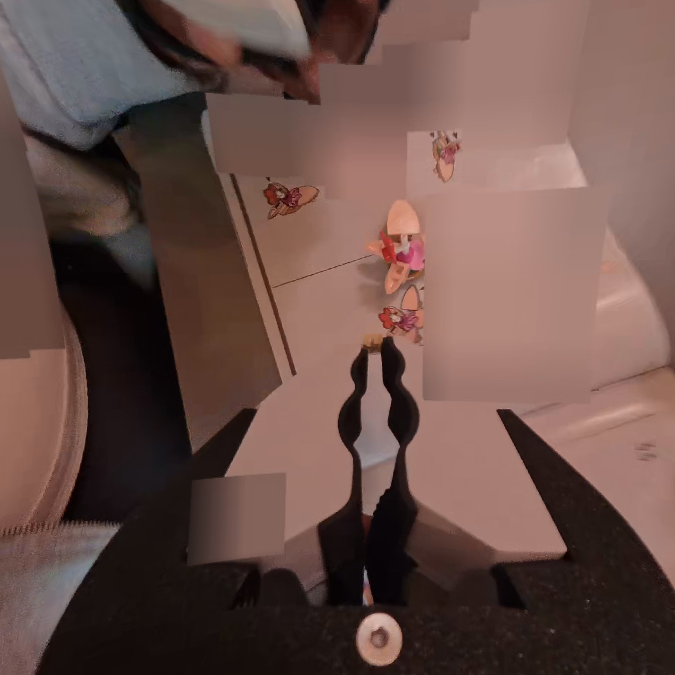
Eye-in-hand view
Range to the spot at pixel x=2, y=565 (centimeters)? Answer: 16.8 centimeters
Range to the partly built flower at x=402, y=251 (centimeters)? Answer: 17.9 centimeters
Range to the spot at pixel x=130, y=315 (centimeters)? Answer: 30.0 centimeters
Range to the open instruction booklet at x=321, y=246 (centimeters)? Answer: 20.3 centimeters
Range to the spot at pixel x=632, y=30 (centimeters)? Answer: 20.6 centimeters
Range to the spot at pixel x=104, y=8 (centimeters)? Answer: 18.8 centimeters
